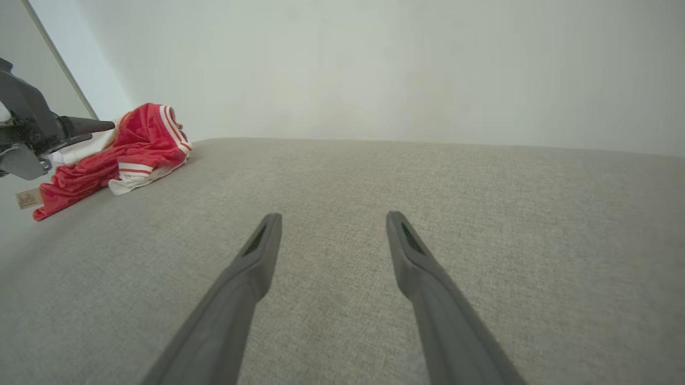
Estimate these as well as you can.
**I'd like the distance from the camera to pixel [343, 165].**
11.2 in

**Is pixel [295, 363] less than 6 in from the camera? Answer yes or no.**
yes

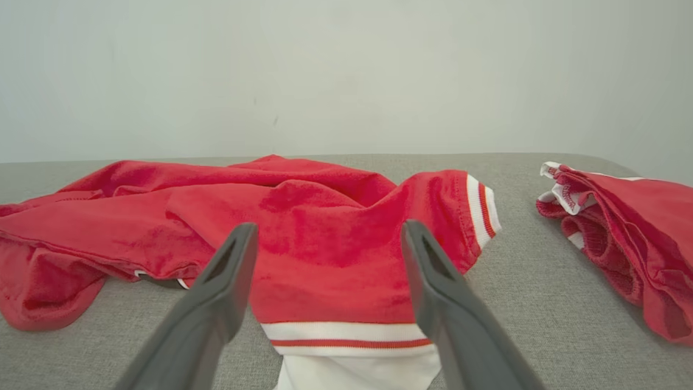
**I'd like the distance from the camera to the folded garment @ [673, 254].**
8.2 in

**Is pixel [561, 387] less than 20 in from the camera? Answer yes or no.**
yes

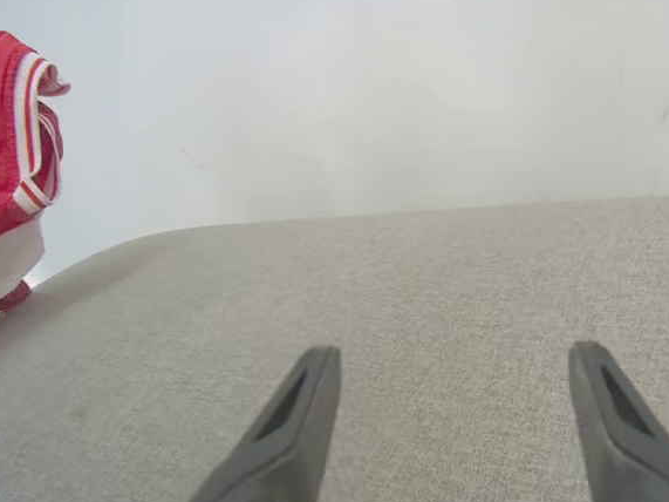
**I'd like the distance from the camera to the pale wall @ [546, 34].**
19.6 in

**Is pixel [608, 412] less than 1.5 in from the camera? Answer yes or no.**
no

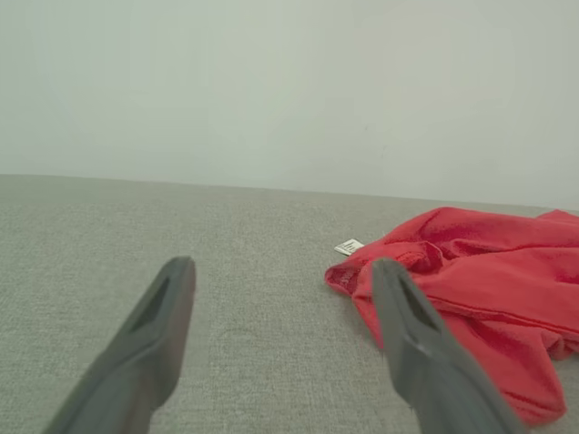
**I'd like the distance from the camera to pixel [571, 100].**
27.0 in

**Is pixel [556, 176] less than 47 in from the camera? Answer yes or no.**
yes

